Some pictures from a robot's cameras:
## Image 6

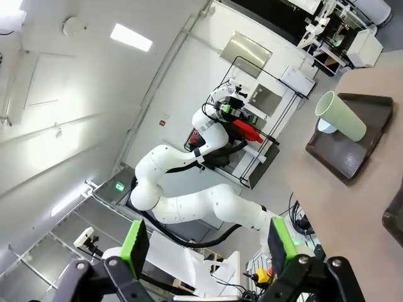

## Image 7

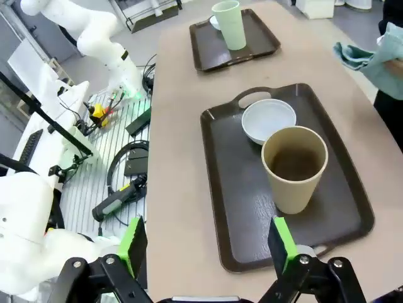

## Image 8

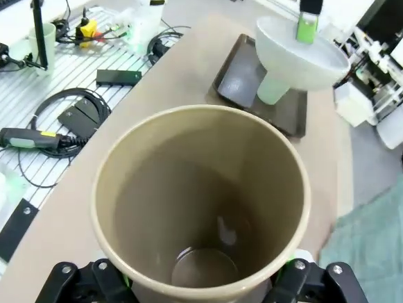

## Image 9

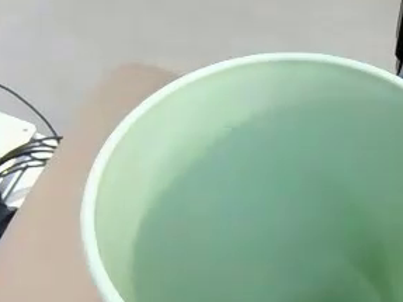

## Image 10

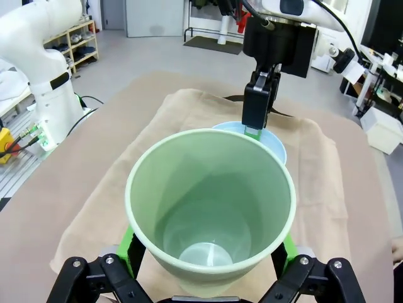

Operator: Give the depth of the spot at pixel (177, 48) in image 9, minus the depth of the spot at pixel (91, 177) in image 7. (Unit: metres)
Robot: 1.21 m
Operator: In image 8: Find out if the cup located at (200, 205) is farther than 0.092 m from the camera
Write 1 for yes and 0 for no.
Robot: 1
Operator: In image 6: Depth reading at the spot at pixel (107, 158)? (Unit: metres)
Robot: 4.01 m
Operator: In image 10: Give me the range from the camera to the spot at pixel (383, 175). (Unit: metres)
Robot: 1.57 m
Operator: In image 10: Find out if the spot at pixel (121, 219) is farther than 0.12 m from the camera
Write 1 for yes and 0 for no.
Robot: 1
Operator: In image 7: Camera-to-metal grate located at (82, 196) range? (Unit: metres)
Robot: 0.79 m
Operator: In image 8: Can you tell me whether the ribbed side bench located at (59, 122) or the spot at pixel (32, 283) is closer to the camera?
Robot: The spot at pixel (32, 283)
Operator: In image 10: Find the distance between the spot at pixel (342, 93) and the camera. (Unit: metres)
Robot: 2.57 m
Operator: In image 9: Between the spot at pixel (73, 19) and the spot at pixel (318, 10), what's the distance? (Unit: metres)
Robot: 1.15 m
